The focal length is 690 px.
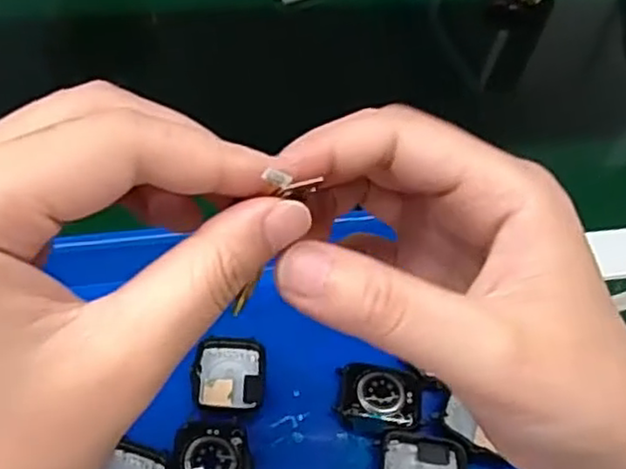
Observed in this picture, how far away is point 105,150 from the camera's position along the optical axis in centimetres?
13.2

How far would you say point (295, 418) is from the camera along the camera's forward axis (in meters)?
0.357

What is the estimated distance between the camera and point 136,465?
1.075 ft

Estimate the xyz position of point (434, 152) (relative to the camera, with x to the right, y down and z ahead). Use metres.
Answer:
(0.031, -0.021, 0.183)

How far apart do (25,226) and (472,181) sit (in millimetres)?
112

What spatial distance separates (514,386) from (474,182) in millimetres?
53

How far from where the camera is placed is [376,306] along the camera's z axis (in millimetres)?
163

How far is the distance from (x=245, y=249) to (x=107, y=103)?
0.151 ft

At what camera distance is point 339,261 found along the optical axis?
168 mm

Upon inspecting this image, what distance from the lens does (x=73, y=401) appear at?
0.427ft

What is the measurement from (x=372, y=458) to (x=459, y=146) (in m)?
0.212

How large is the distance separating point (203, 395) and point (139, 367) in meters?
0.227

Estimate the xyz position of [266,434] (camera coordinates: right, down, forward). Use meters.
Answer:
(-0.025, 0.102, 0.348)

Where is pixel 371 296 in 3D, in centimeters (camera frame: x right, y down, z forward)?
(1.3, 1.5, 16.3)

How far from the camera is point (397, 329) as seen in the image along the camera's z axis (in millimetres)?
163

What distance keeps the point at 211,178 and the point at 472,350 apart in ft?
0.240

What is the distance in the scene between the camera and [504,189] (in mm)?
184

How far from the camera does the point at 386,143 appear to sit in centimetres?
18.5
